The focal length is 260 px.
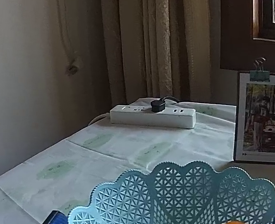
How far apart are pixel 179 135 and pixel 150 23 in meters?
0.44

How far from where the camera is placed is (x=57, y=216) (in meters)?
0.10

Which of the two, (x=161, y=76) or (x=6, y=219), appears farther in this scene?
(x=161, y=76)

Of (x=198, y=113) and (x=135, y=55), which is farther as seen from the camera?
(x=135, y=55)

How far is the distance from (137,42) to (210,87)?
28.6 centimetres

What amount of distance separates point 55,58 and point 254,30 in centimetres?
64.9

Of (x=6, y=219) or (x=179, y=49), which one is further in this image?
(x=179, y=49)

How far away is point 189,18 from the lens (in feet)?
2.45

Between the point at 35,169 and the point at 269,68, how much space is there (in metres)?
0.73

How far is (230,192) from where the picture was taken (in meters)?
0.25

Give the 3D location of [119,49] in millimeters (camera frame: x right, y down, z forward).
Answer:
(-66, -218, 868)

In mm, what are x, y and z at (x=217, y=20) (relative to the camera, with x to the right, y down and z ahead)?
(272, -327, 822)

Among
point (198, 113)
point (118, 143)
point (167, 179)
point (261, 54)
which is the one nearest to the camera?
point (167, 179)

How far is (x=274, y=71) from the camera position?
2.415 feet

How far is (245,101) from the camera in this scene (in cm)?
36.6

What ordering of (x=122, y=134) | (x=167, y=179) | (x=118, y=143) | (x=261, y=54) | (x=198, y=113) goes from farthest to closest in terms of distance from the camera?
1. (x=261, y=54)
2. (x=198, y=113)
3. (x=122, y=134)
4. (x=118, y=143)
5. (x=167, y=179)

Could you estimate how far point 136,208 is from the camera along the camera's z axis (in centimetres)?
26.1

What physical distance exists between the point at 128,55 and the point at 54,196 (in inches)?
24.45

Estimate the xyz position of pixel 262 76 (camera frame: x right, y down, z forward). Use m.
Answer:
(0.190, -0.058, 0.356)

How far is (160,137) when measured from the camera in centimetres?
47.5

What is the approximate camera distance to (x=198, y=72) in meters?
0.81

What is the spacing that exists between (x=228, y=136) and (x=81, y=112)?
0.57m

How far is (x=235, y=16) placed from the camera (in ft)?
2.51
